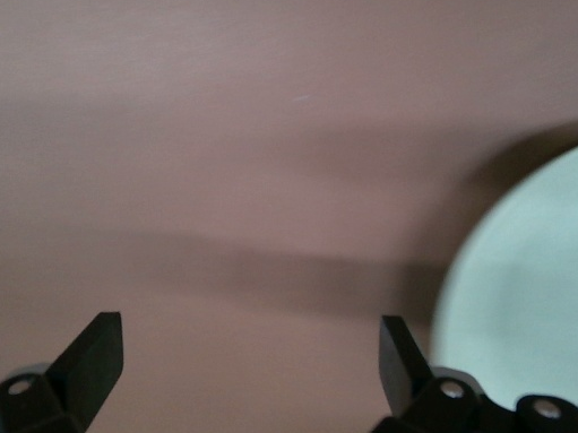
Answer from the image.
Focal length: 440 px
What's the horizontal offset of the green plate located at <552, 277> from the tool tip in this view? 149 mm to the right
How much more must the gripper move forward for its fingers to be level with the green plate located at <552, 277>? 57 mm
